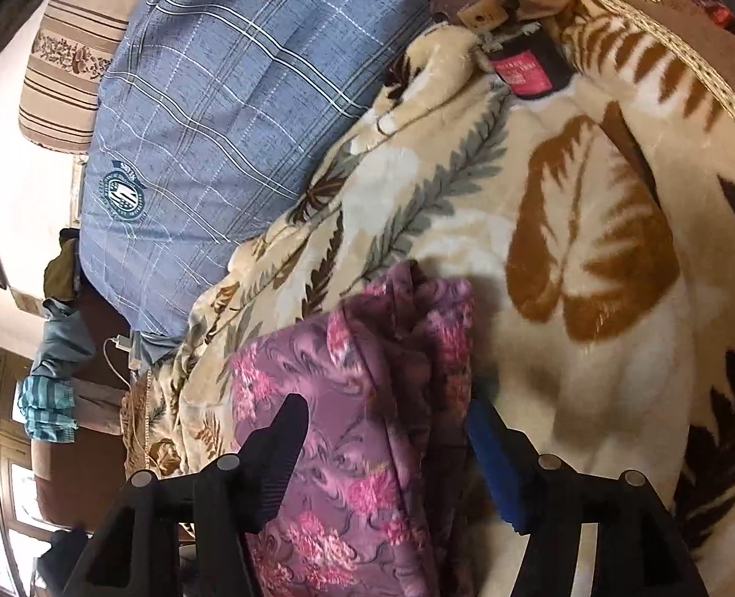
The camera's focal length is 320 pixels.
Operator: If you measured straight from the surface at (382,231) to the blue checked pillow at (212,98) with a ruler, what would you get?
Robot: 302 mm
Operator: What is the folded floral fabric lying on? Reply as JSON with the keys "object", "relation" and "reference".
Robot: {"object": "folded floral fabric", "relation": "on", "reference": "blanket"}
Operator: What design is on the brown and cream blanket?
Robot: It has large leaves and fern-like fronds.
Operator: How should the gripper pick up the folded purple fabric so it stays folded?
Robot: Grip all the layers together gently.
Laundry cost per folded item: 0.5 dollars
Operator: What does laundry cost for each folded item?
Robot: Laundry costs 0.5 dollars per folded item.
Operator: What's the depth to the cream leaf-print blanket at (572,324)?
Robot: 104 mm
